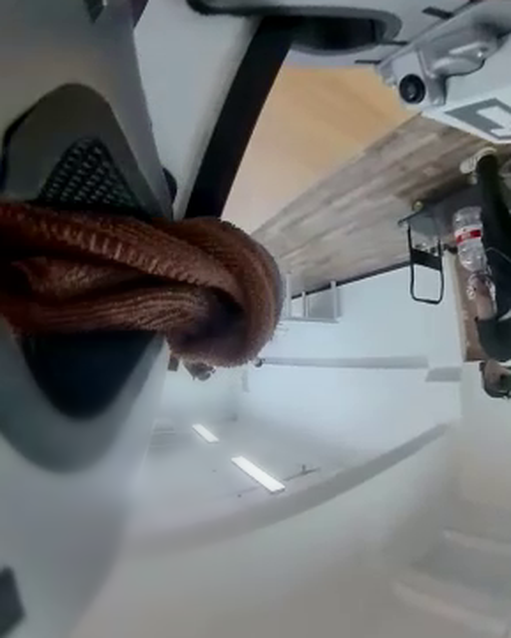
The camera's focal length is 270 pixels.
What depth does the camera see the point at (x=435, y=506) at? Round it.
2.2 m
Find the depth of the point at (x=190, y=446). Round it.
5.7 m
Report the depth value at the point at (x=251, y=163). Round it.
0.6 m
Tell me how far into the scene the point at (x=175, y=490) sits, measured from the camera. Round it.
4.0 m
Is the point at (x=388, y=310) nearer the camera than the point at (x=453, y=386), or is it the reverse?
the point at (x=453, y=386)
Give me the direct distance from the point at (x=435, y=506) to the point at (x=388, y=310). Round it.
2.7 m
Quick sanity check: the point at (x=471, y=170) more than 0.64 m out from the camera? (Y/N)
Y
